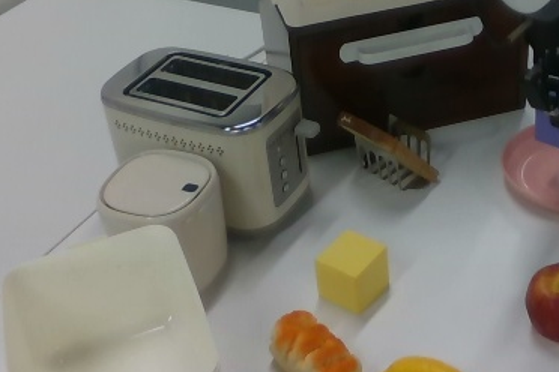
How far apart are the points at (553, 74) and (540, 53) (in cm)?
3.7
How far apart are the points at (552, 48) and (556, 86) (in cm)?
5.2
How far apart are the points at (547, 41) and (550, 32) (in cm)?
1.4
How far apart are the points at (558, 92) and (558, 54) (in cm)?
4.8
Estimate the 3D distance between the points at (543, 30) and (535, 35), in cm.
1.3
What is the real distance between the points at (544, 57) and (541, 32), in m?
0.04
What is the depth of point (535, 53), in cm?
109.3
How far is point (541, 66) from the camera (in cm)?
109.1
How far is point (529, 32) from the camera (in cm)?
108.1
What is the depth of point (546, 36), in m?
1.07
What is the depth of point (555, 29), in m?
1.06
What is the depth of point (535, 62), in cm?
109.6
